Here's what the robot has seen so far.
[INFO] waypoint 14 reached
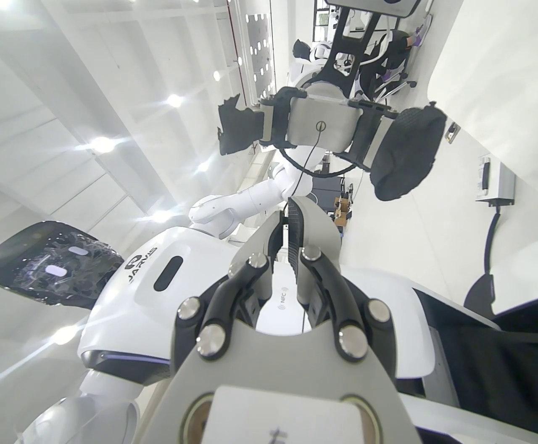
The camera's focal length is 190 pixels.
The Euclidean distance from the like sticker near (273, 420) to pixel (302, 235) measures 6.6 centimetres.
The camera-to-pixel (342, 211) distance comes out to 453.1 centimetres.
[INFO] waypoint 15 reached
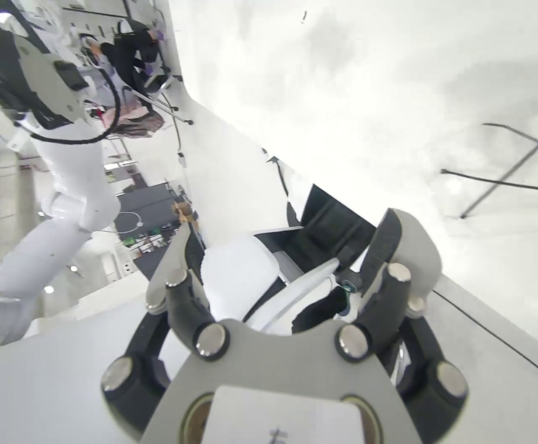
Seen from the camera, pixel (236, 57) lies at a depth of 36.5 centimetres.
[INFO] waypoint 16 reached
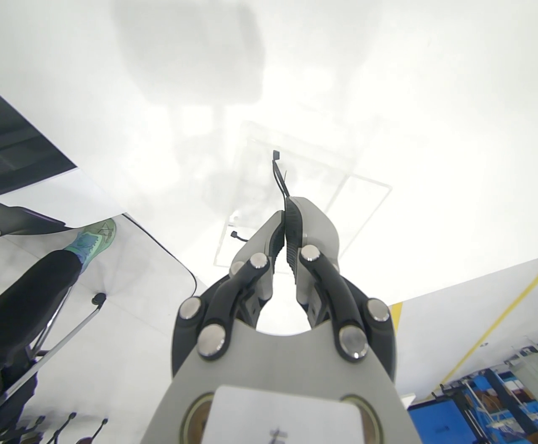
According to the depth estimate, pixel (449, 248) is 23.5 centimetres from the camera.
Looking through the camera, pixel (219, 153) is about 13.4 centimetres away.
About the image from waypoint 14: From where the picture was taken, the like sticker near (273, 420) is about 4.5 centimetres away.
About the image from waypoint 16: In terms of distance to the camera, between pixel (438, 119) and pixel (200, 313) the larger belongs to pixel (438, 119).
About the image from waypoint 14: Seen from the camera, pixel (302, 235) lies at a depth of 9.8 centimetres.
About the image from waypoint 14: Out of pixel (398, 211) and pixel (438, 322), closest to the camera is pixel (438, 322).
